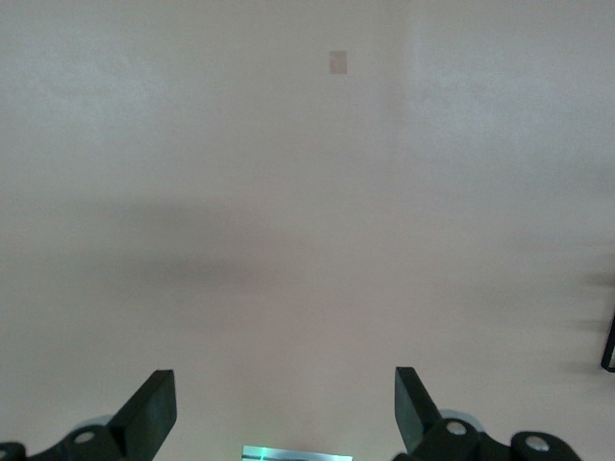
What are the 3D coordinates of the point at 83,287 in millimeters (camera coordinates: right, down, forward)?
(-358, 84, 582)

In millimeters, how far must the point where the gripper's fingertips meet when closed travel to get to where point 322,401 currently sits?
508

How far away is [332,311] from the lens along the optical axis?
58.4cm

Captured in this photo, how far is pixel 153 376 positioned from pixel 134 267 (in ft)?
1.568

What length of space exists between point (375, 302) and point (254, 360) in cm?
21.9

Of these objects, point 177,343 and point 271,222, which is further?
point 177,343

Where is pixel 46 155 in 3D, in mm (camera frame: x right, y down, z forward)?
(-383, -116, 536)

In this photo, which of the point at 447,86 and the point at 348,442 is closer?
the point at 447,86

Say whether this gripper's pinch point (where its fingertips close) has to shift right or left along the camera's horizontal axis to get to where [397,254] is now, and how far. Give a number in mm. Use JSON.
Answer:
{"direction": "right", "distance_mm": 141}

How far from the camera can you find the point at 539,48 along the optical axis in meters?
0.489

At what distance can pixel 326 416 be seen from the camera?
628 mm

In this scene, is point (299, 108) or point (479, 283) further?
point (479, 283)

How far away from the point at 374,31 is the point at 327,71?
0.261 feet

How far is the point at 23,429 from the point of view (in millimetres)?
646

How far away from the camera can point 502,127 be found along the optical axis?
1.688ft

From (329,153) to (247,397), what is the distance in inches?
16.58

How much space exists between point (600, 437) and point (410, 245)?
1.566ft

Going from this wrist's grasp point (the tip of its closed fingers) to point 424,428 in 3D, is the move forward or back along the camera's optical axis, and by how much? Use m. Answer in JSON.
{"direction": "back", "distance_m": 0.052}

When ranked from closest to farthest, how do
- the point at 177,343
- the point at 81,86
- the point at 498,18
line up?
the point at 498,18
the point at 81,86
the point at 177,343

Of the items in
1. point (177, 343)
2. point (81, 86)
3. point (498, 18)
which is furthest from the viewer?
point (177, 343)

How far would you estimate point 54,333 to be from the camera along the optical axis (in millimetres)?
602

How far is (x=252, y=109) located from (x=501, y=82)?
341mm

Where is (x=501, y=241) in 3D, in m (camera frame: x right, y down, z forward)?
(0.284, 0.010, 0.553)

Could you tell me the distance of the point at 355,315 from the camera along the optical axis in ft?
1.918

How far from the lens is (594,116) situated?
0.508 meters

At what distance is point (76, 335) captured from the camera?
60.2 cm

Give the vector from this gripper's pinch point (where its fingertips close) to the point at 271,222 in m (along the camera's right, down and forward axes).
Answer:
(-0.047, -0.081, 0.388)
